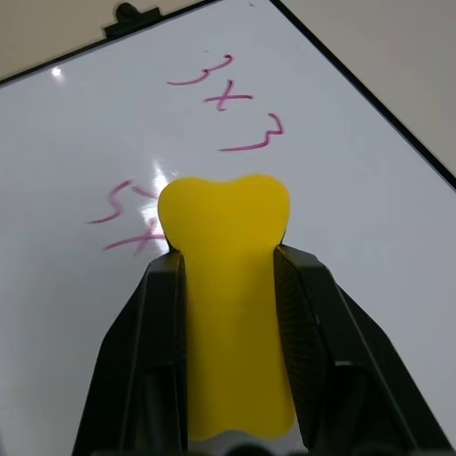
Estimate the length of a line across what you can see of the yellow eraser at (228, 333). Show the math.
Actual size ≈ 6.3 cm
Endpoints: (222, 182), (232, 430)
Apparent size = sqrt((232 - 222)^2 + (430 - 182)^2) = 248 px
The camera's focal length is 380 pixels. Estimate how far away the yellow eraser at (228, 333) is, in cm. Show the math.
Depth = focal length * actual size / apparent size = 380 * 6.3 / 248 = 9.7 cm
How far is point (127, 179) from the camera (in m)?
0.176
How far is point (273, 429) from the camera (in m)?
0.083
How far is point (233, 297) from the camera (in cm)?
9.3
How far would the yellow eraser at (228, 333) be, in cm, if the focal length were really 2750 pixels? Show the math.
Depth = focal length * actual size / apparent size = 2750 * 6.3 / 248 = 69.9 cm
